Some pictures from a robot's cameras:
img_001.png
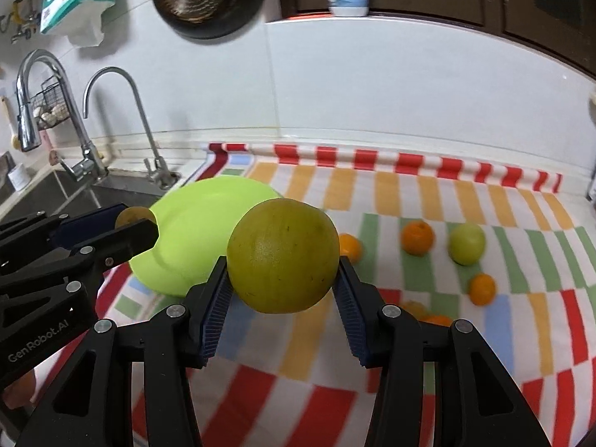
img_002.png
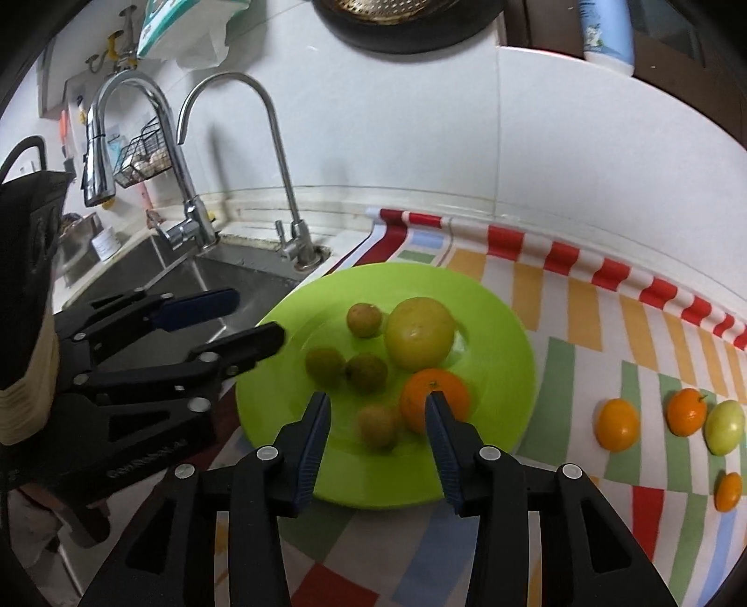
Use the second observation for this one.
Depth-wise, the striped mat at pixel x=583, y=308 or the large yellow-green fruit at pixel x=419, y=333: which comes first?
the large yellow-green fruit

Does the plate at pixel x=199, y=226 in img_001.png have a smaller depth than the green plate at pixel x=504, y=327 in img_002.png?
no

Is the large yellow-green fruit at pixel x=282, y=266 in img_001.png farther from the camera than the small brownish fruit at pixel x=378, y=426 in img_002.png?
no

